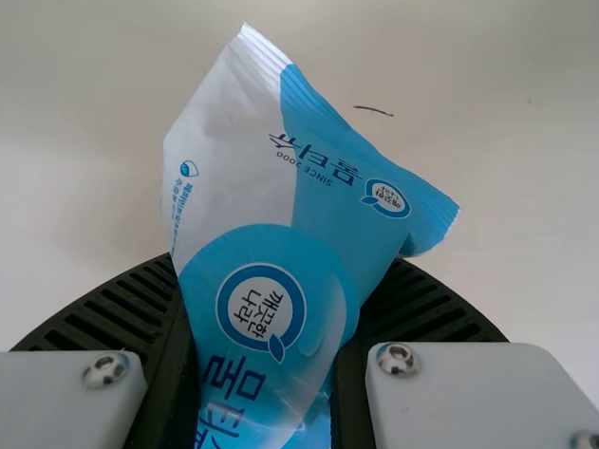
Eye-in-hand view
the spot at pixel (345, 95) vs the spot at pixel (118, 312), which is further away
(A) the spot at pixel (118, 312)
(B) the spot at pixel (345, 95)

B

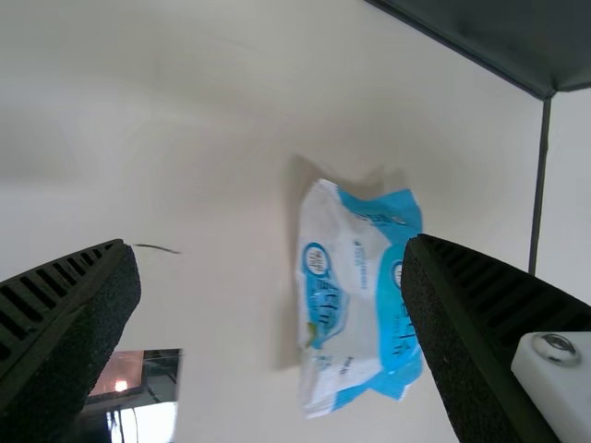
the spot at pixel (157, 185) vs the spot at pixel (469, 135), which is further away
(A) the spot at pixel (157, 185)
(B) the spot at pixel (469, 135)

B

